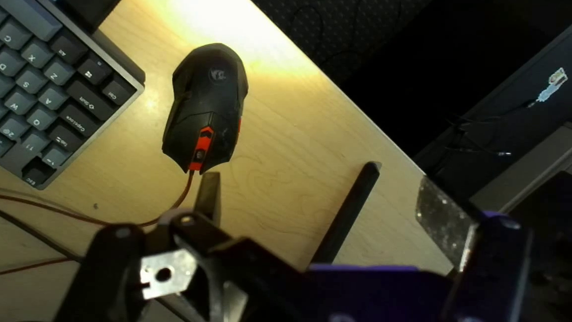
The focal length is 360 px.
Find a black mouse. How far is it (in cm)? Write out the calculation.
Pixel: (206, 105)
Opposite edges: (196, 170), (216, 43)
Size in pixels = √((216 − 196)² + (170 − 43)²) = 129 px
Real size ≈ 11.8 cm
Depth = focal length × real size ÷ size in pixels = 360 × 11.8 ÷ 129 = 32.9 cm
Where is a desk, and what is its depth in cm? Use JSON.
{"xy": [294, 137], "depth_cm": 38.8}
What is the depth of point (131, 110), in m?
0.339
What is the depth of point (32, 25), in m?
0.264
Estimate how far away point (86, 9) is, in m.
0.293
